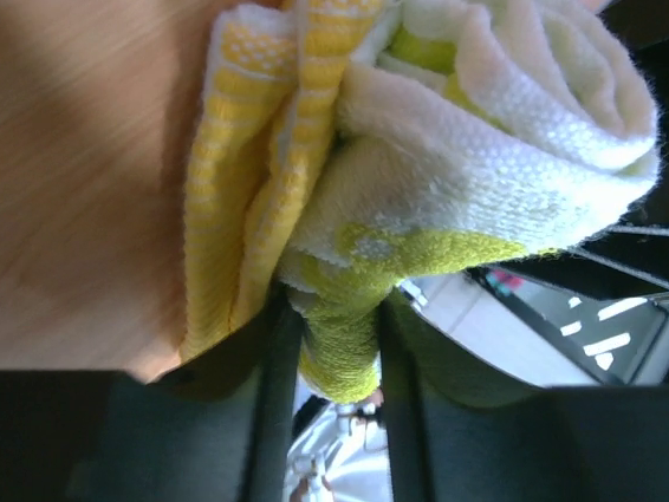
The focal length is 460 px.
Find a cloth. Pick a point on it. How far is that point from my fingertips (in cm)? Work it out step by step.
Where the fingertips would meet: at (339, 289), depth: about 14.9 cm
Cloth: at (493, 115), depth: about 6.3 cm
Ahead = object depth - fingertip depth = 6.3 - 14.9 = -8.6 cm
Right of the fingertips: about 2.2 cm
Down from the fingertips: about -3.6 cm
Total distance = sqrt(ahead^2 + right^2 + down^2) = sqrt((-8.6)^2 + 2.2^2 + (-3.6)^2) = 9.6 cm
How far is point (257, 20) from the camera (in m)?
0.064
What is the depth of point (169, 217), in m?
0.087
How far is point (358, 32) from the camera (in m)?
0.065
